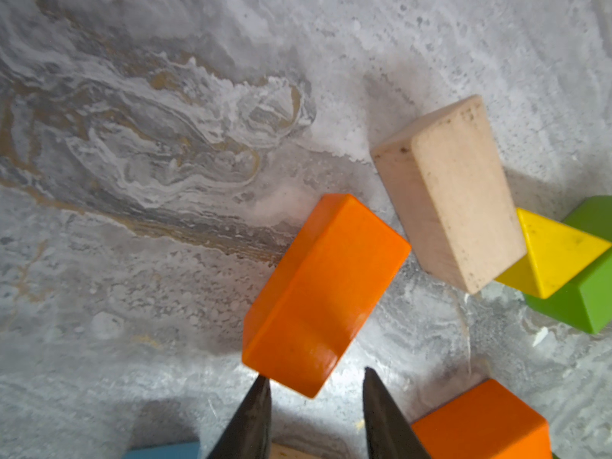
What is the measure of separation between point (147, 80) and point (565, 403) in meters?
0.271

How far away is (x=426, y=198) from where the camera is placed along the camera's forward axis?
8.5 cm

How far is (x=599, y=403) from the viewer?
0.161 metres

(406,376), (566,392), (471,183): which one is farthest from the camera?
(566,392)

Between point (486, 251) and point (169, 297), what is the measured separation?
116 millimetres

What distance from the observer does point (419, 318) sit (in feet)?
0.397

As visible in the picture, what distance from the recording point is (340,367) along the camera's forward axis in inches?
4.57

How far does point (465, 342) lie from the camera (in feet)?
0.424

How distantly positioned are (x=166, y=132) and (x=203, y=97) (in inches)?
0.65

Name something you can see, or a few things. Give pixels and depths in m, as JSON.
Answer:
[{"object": "tan brick", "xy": [450, 194], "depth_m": 0.082}]

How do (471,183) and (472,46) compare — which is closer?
(471,183)

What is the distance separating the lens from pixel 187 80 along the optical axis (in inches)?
3.48

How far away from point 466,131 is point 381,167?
3.0 centimetres

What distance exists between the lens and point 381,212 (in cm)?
10.9

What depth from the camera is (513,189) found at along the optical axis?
0.122 m

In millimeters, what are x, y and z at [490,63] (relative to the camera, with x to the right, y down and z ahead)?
(81, -68, 109)

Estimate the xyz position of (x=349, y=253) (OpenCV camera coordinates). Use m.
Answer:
(0.013, 0.007, 0.077)

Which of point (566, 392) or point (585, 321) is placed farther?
point (566, 392)
